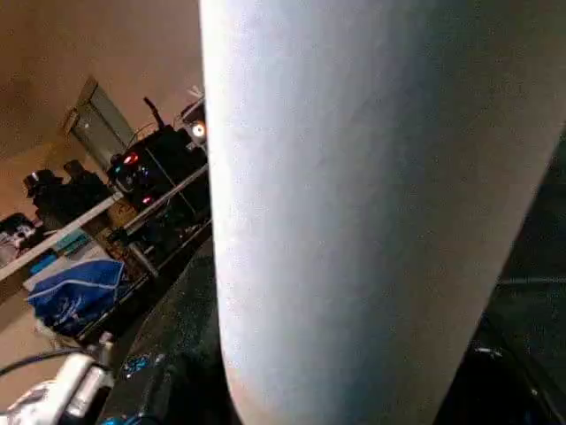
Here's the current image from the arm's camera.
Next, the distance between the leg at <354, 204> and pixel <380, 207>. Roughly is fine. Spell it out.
Three millimetres

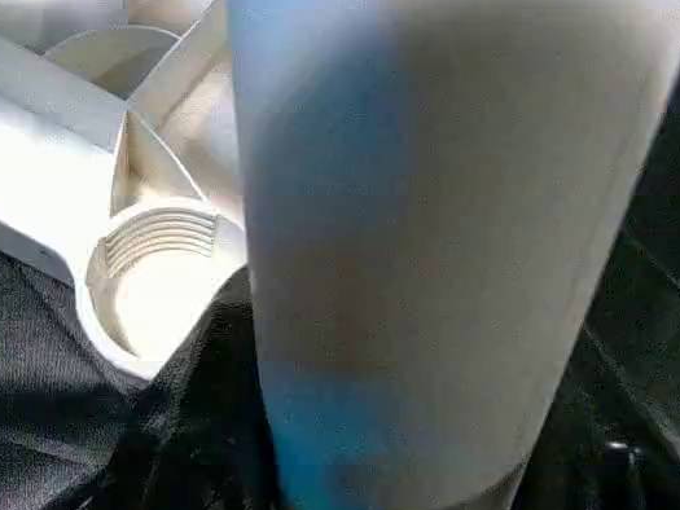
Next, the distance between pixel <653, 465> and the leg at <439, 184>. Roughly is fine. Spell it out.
Forty-three millimetres

